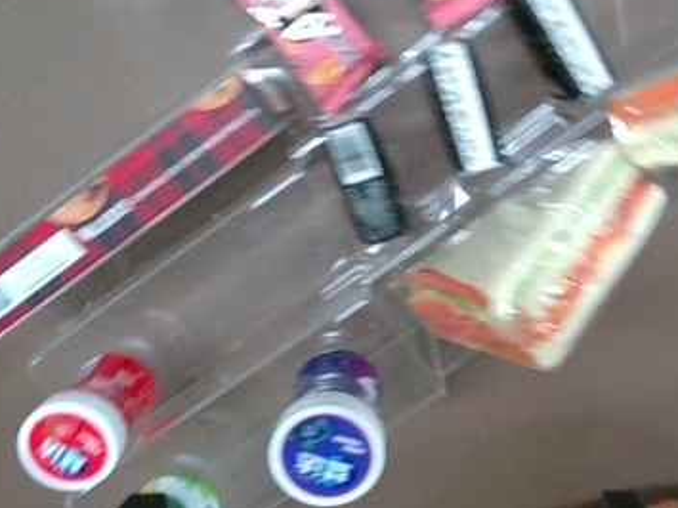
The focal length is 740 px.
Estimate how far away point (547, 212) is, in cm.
36.2
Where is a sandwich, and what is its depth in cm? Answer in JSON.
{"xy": [516, 283], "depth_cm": 32.7}
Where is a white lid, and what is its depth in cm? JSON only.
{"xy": [71, 444], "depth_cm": 41.3}
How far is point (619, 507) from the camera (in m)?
0.127
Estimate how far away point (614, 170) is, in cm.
39.8
